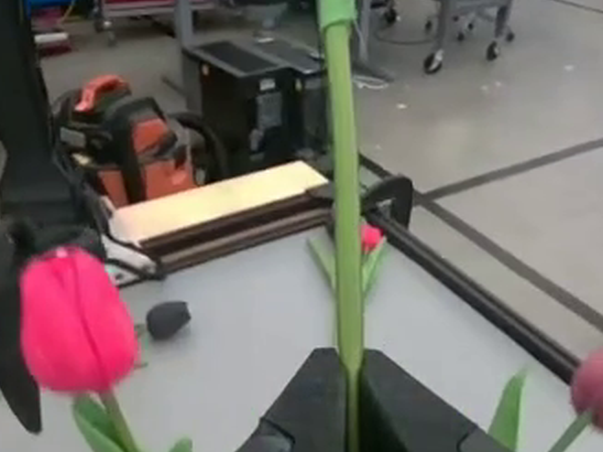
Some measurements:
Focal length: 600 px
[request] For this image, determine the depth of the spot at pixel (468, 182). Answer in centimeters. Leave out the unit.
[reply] 266.9
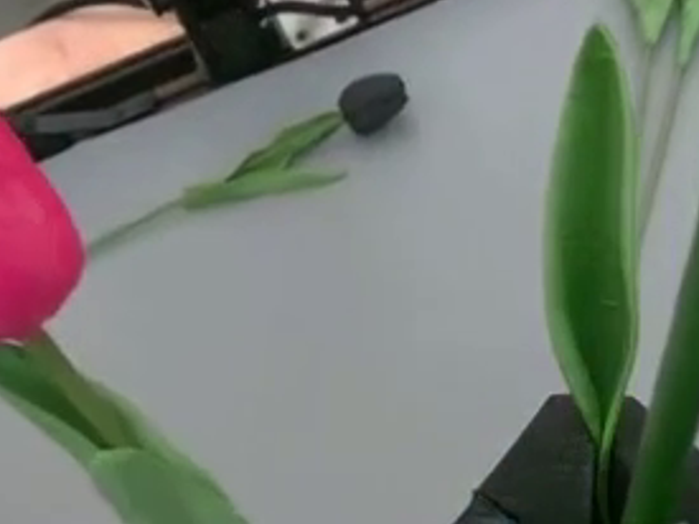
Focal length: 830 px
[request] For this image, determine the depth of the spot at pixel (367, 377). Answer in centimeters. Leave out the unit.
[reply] 44.9
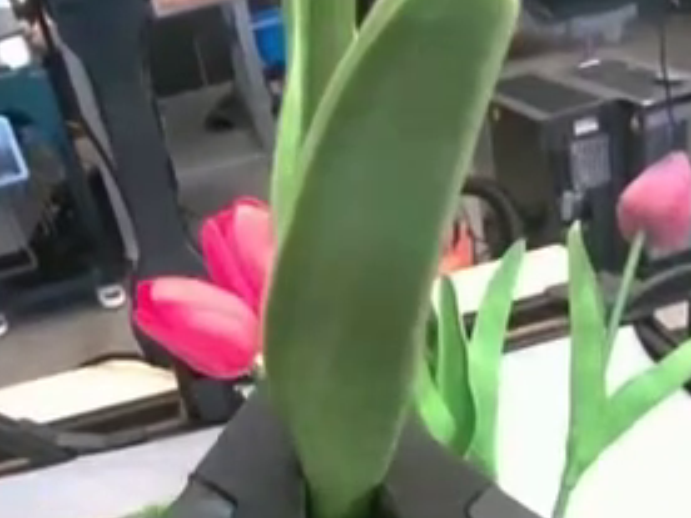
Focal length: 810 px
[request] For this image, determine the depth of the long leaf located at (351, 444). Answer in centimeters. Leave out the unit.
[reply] 7.7
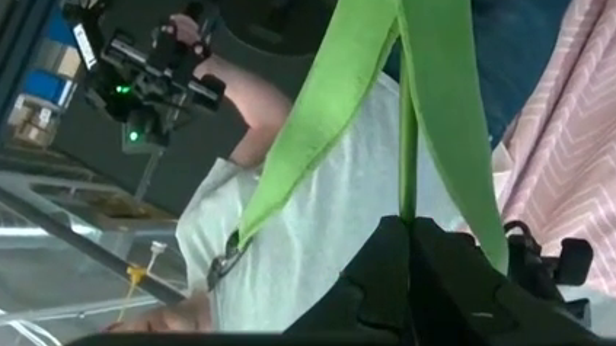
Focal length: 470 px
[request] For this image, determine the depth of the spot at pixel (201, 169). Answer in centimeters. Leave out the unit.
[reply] 243.4
